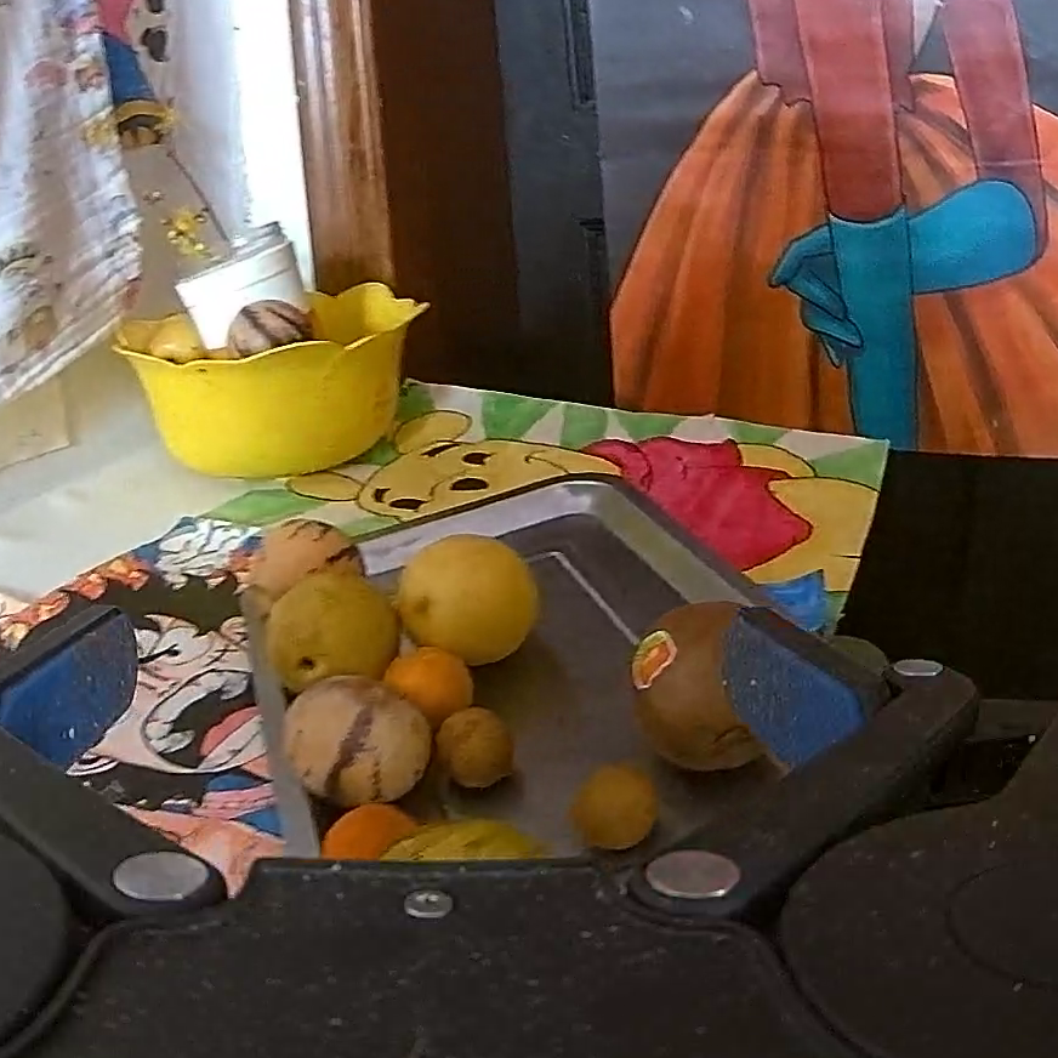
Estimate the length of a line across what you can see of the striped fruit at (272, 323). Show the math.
Physical size ≈ 4.8 cm
Edge pixels: (229, 336), (306, 314)
Size in the image = sqrt((306 - 229)^2 + (336 - 314)^2) = 80 px
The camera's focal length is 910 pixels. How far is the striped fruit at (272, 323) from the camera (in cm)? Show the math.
Depth = focal length * physical size / size in the image = 910 * 4.8 / 80 = 54.6 cm
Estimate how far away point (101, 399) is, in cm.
66.0
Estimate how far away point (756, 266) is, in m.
0.80
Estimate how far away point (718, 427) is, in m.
0.60
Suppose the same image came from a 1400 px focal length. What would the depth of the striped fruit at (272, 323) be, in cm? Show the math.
Depth = focal length * physical size / size in the image = 1400 * 4.8 / 80 = 84.0 cm
